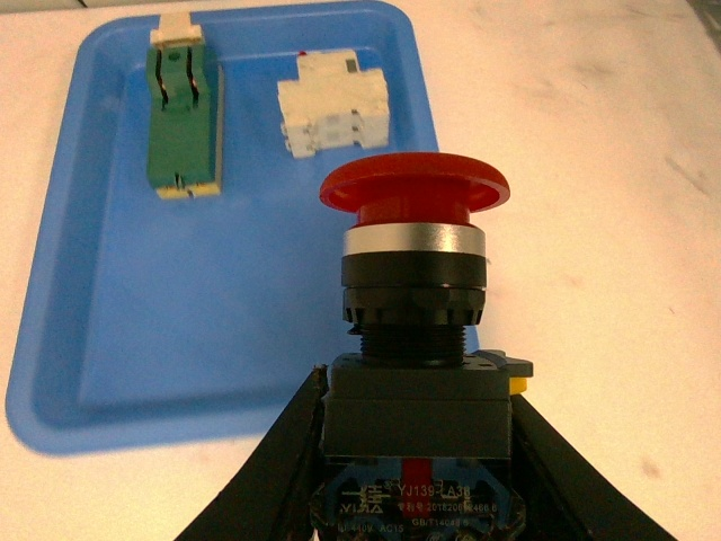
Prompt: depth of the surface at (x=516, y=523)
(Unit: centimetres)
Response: 7.5

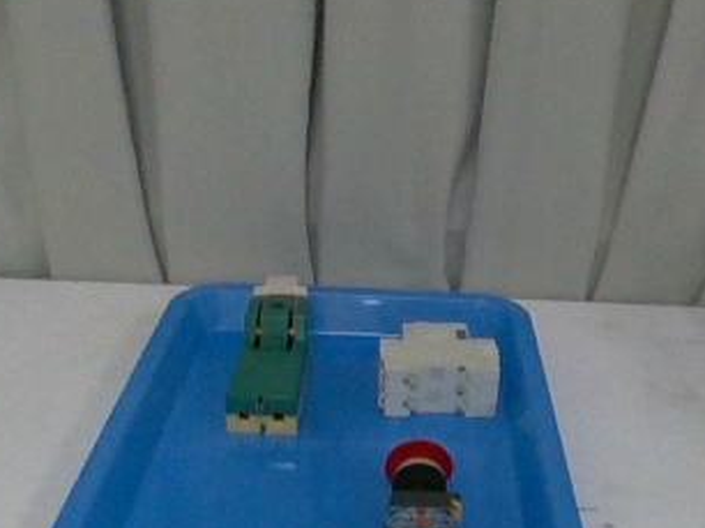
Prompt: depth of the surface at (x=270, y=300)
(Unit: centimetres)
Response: 63.0

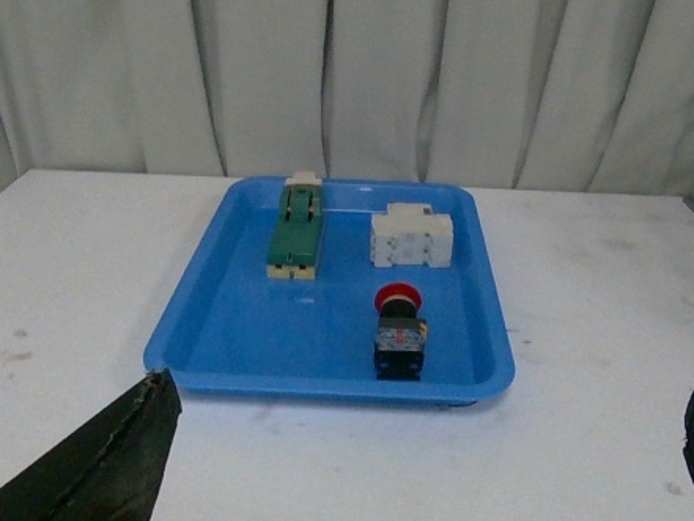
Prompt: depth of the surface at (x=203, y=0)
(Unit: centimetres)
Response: 63.2

